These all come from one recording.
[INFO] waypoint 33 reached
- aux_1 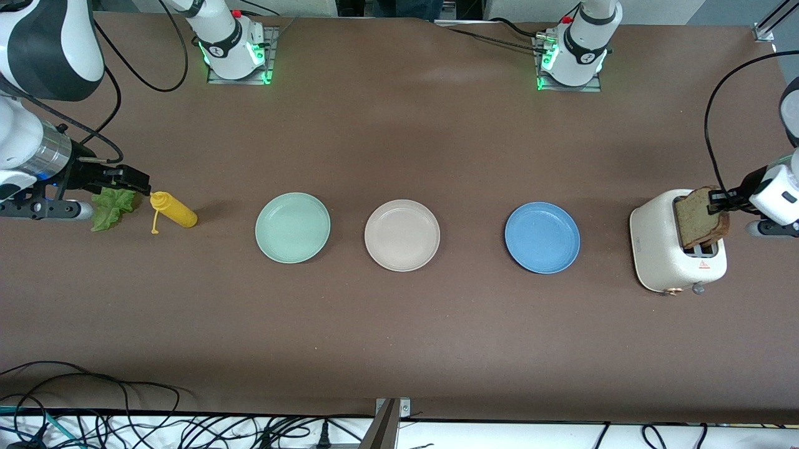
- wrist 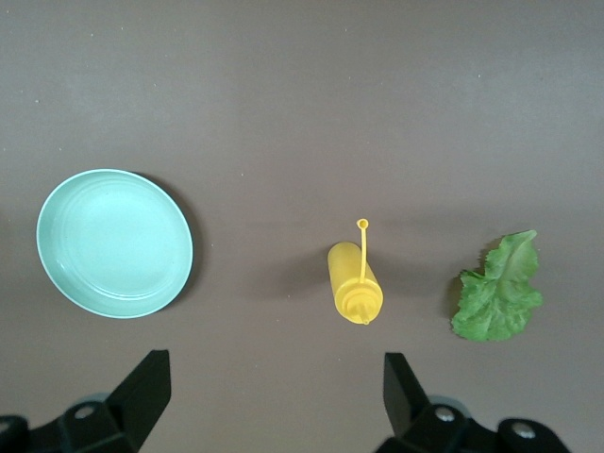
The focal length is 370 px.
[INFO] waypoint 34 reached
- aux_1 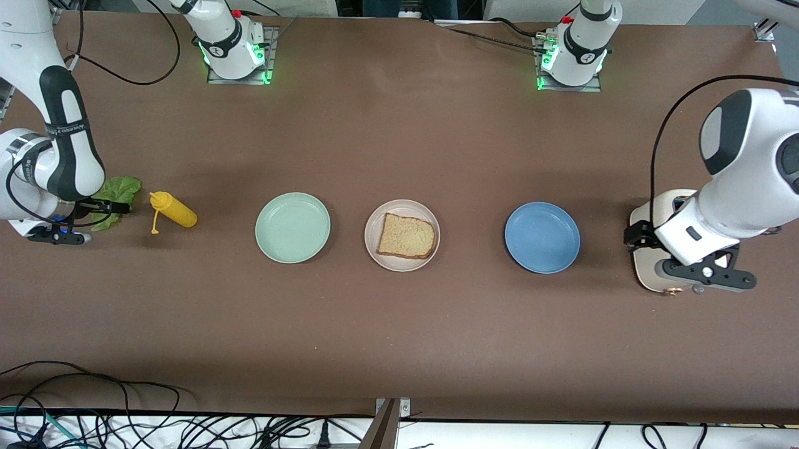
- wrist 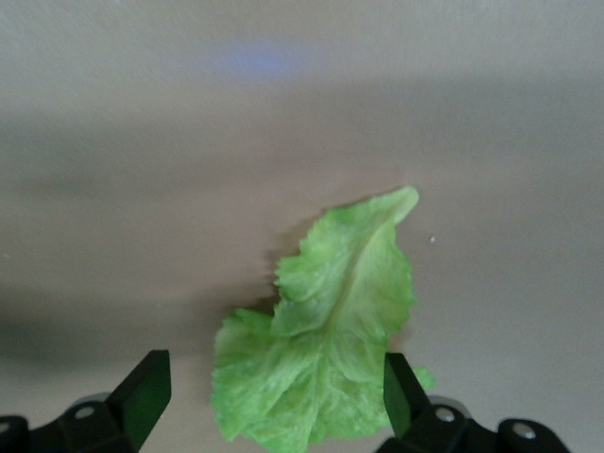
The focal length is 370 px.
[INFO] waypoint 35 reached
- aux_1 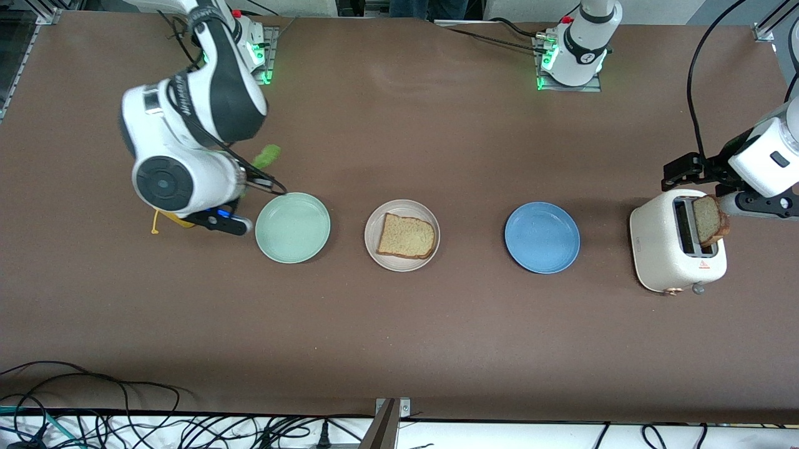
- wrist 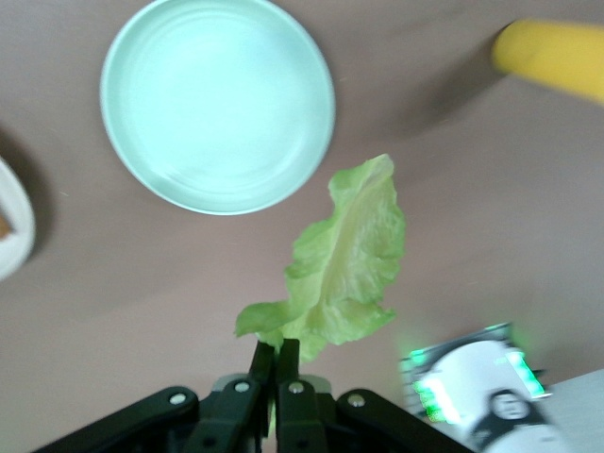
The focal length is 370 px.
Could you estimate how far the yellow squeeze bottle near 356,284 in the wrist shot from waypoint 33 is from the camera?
352 millimeters
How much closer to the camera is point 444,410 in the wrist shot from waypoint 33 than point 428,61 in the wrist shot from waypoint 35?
253 millimeters
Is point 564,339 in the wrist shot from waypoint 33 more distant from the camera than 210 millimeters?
yes
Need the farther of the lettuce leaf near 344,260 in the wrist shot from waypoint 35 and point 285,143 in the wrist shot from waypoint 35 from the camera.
point 285,143 in the wrist shot from waypoint 35
